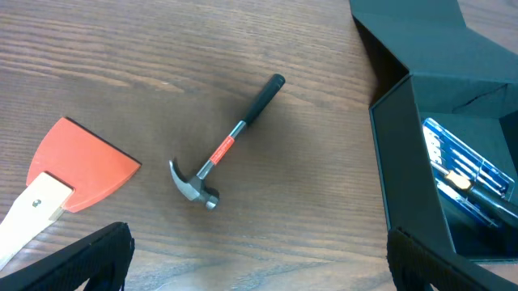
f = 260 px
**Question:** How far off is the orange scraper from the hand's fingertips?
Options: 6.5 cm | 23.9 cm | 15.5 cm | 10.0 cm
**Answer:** 23.9 cm

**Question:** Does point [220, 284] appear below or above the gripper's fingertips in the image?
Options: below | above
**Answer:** below

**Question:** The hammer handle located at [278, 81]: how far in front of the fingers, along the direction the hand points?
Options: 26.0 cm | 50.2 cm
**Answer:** 26.0 cm

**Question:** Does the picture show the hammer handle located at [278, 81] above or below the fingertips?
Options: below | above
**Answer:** above

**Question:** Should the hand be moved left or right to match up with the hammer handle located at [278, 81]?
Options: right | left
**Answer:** right

